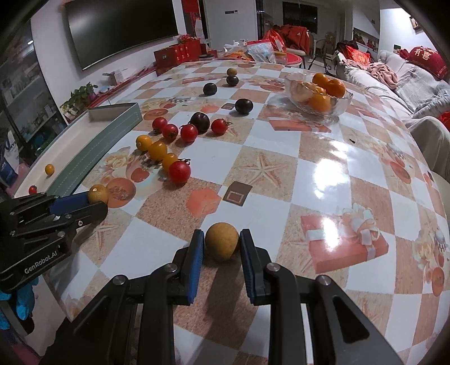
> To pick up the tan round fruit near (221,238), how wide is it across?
21 mm
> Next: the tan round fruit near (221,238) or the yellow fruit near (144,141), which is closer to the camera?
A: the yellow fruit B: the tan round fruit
B: the tan round fruit
